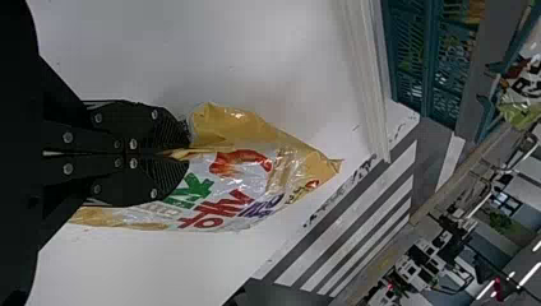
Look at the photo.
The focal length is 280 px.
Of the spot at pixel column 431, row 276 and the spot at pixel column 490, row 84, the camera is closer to the spot at pixel column 490, row 84.
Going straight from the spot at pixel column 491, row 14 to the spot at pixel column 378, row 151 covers 0.3 meters.
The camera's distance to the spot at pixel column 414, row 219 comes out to 5.9 meters.
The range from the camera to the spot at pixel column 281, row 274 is 3.0 meters.
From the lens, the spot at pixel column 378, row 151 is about 0.6 meters away.
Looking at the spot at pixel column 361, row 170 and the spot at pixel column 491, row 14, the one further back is the spot at pixel column 361, row 170.
